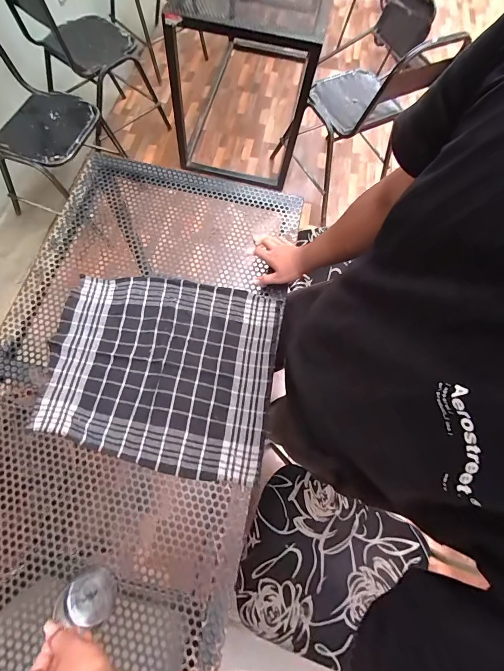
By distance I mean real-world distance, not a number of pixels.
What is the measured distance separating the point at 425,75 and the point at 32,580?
5.647 feet

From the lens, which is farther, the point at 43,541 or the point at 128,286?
the point at 128,286

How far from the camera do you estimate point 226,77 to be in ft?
6.08

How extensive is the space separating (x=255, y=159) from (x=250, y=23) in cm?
101.8

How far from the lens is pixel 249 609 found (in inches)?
32.78

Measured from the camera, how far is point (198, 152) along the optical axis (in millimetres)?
1675

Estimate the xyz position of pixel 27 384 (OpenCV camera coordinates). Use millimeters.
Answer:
(-454, 95, 638)

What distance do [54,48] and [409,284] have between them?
190.3cm

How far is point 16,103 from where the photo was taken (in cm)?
113.6

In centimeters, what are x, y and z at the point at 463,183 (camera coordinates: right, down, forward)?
(15.0, -11.0, 22.9)

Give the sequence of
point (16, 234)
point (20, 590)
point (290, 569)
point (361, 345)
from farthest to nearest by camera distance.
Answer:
point (16, 234)
point (290, 569)
point (20, 590)
point (361, 345)

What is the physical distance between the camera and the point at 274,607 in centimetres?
83.0

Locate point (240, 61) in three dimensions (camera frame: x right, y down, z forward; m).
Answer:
(-0.077, -1.825, 1.952)

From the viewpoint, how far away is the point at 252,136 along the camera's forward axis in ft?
5.85

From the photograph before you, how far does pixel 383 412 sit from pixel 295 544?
74.3 centimetres

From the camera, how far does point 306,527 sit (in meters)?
0.88

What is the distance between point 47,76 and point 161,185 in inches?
57.36

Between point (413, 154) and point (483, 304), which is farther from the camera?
point (413, 154)

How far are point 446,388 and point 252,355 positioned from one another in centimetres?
50.9

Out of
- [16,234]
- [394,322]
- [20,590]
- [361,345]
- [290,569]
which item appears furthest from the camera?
[16,234]

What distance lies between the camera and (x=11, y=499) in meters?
0.59

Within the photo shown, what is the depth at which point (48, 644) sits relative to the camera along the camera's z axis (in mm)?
416

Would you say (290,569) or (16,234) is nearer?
(290,569)
